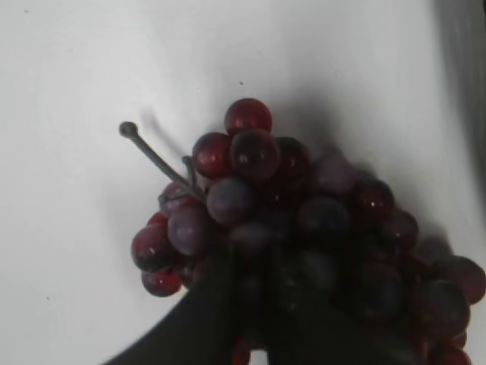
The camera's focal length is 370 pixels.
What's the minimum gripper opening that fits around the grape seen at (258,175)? 17 mm
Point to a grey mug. grey mug not visible
